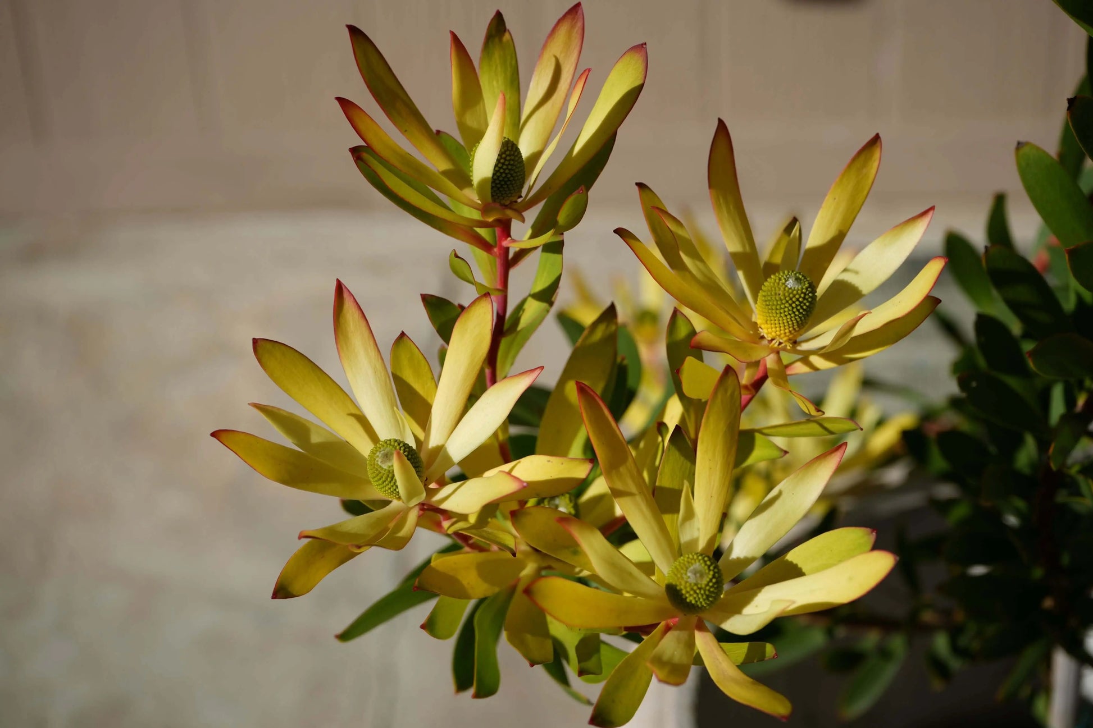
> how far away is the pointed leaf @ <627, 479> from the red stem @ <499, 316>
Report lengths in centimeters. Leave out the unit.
7.4
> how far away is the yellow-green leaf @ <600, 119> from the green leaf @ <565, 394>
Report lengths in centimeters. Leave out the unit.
8.5
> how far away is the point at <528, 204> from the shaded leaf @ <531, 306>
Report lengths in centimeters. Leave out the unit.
3.4
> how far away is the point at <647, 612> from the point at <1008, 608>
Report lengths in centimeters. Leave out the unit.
24.2
